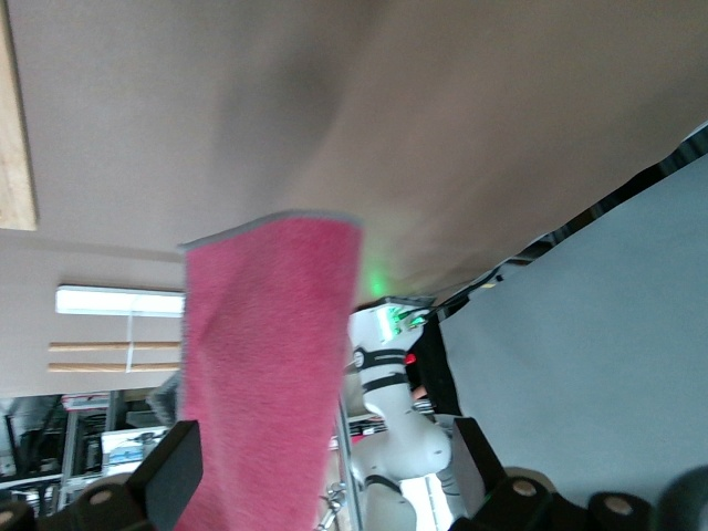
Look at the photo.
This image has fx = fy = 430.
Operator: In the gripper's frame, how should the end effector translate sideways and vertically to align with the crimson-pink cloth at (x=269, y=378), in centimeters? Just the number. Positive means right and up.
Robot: (-5, -3)
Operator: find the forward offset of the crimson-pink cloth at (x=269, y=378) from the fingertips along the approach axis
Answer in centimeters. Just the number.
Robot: 12
